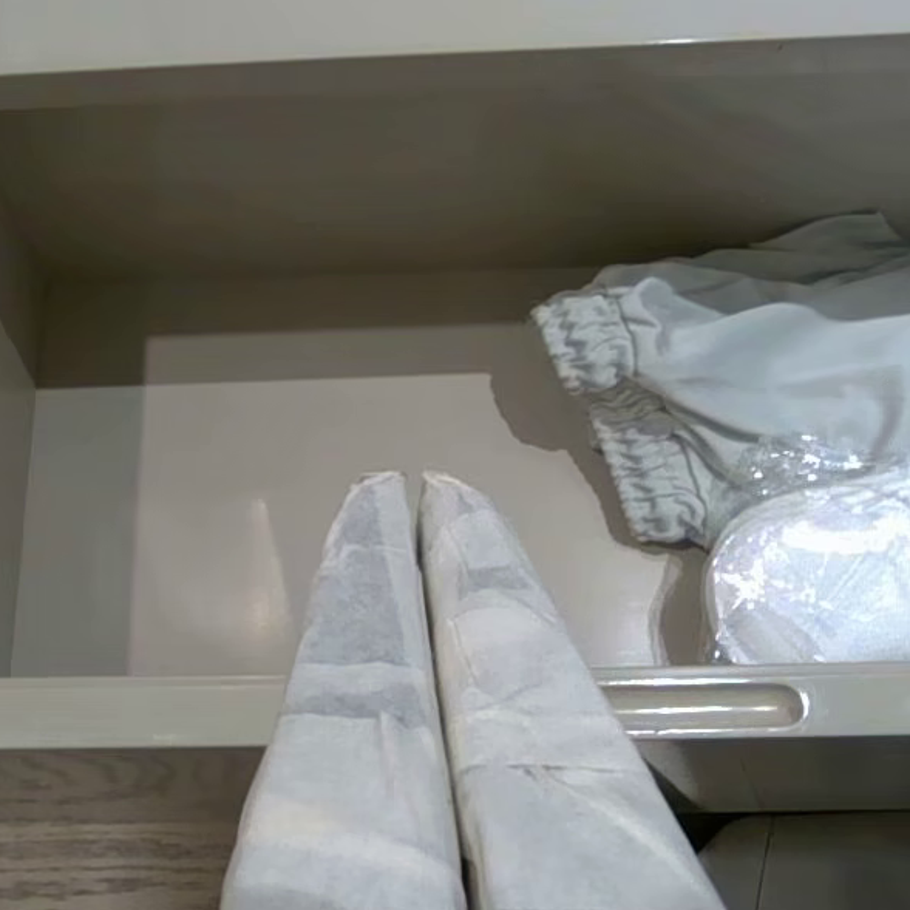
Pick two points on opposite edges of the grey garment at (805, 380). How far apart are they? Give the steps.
Real size ≈ 13.1 cm
Edges: (757, 244), (838, 471)
Apparent size = √((838 - 757)² + (471 - 244)²) = 241 px
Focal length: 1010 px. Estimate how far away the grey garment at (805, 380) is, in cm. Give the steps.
Depth = focal length · real size / apparent size = 1010 · 13.1 / 241 = 54.9 cm
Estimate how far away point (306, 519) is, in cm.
54.1
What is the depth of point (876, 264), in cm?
53.9
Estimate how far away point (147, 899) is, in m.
0.858
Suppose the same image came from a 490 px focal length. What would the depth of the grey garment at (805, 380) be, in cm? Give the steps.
Depth = focal length · real size / apparent size = 490 · 13.1 / 241 = 26.6 cm
